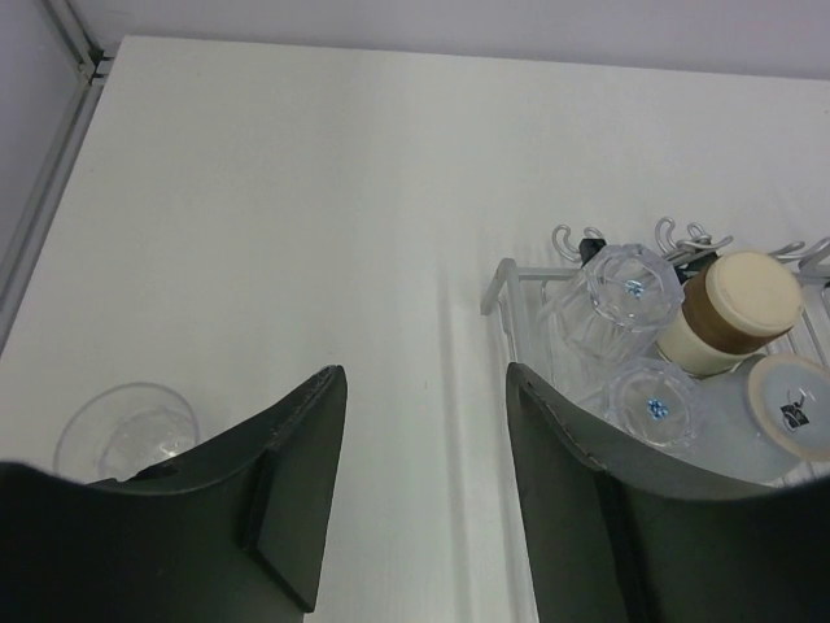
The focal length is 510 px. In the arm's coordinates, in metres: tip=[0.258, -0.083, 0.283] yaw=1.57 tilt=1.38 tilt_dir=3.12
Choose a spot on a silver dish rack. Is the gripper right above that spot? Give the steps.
Silver dish rack: pixel (516, 292)
Where the gripper would land: (393, 510)
Gap right in the image ≈ 0.083 m
Gap up in the image ≈ 0.140 m
Image right, in the arm's axes = (cos(yaw), sin(yaw)) = (cos(1.57), sin(1.57)) = (0.001, 1.000)
Image up, in the arm's axes = (-sin(yaw), cos(yaw)) = (-1.000, 0.001)
Move = gap right * image right + gap up * image up = 0.083 * (0.001, 1.000) + 0.140 * (-1.000, 0.001) = (-0.140, 0.083) m
Target = tip + move = (0.258, -0.083) + (-0.140, 0.083) = (0.118, 0.000) m
Distance to move = sqrt((-0.140)^2 + 0.083^2) = 0.163 m
Lined up (within 0.02 m)? 0.163 >= 0.02, so no
